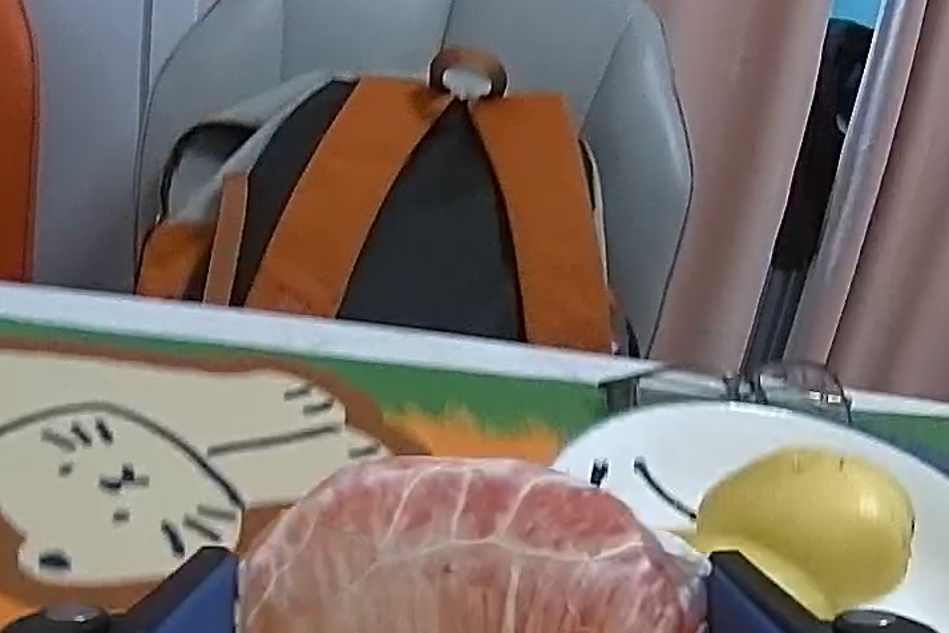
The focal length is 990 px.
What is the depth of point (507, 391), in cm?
48.1
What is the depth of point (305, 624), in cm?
13.1
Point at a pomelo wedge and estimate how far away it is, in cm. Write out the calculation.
Position in the image: (472, 604)
Edge pixels: (239, 586), (706, 598)
Span in pixels = sqrt((706 - 239)^2 + (598 - 586)^2) = 467 px
Physical span ≈ 6.6 cm
Distance = focal length * physical span / span in pixels = 990 * 6.6 / 467 = 14.0 cm
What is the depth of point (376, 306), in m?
0.695
